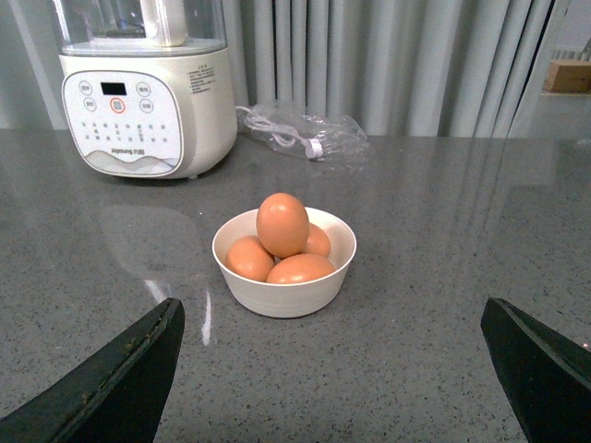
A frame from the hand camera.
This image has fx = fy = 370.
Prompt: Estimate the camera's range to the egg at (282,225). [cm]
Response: 28.1 cm

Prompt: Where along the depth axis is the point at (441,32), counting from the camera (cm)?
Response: 62.0 cm

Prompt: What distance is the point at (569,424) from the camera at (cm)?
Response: 7.3 cm

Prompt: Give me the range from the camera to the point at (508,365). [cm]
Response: 9.0 cm

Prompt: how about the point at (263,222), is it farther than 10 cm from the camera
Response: Yes

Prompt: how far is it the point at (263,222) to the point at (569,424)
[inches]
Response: 9.1 in

